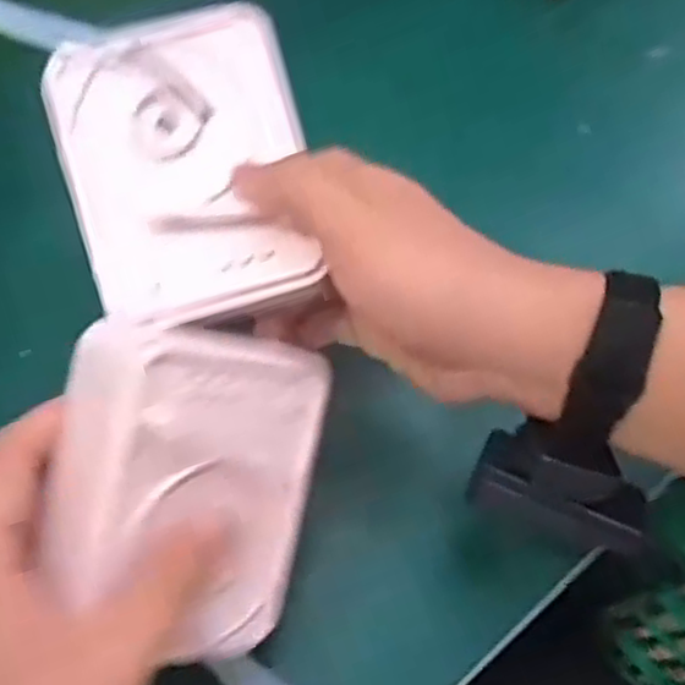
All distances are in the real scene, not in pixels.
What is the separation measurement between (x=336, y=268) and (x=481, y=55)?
21.01 inches

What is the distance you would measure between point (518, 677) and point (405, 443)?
0.286m

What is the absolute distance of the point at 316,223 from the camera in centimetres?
34.2

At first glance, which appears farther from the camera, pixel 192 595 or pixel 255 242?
pixel 255 242

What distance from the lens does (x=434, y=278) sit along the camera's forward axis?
0.341 meters

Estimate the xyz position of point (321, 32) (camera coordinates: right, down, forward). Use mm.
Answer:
(-22, -316, 887)

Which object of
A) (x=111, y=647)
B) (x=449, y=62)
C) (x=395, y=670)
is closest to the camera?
(x=111, y=647)

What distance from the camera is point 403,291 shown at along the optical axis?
0.343m

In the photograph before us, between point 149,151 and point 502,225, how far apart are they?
0.544m

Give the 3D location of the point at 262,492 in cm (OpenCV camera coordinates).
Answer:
(-3.2, 6.1, 35.3)

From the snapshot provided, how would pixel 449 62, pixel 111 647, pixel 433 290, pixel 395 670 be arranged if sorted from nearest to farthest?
pixel 111 647
pixel 433 290
pixel 395 670
pixel 449 62

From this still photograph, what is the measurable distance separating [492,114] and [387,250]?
0.519 m

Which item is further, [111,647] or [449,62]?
[449,62]

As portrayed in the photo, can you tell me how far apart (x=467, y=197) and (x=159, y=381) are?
23.81 inches

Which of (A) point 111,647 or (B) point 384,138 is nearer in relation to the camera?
(A) point 111,647

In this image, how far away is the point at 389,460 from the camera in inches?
19.65

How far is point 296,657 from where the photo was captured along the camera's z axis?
435 millimetres

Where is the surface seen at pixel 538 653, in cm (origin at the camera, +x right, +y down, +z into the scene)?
(15.2, 24.1, 67.9)

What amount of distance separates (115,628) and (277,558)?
0.269ft

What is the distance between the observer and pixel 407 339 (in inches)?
13.69

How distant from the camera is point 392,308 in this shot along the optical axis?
345 millimetres

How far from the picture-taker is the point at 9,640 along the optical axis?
0.298 metres

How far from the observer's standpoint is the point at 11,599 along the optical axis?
0.303 meters
